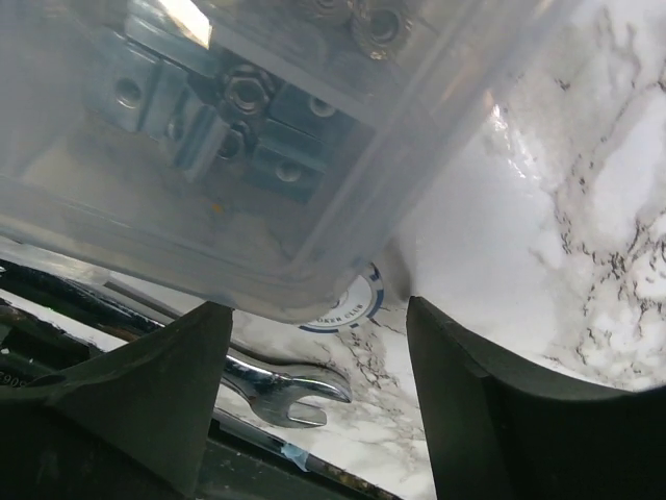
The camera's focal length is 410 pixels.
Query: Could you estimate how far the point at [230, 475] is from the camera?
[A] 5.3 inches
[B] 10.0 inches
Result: [B]
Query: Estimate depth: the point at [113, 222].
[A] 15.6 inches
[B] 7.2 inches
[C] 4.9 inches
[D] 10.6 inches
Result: [C]
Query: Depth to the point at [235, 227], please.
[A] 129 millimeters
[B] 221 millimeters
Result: [A]
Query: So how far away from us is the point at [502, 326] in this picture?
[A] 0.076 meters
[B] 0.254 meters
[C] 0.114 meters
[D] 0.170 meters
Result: [D]
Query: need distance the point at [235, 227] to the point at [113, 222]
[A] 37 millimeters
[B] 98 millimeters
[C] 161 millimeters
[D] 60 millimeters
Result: [A]
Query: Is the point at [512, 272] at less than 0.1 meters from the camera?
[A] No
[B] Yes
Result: [A]
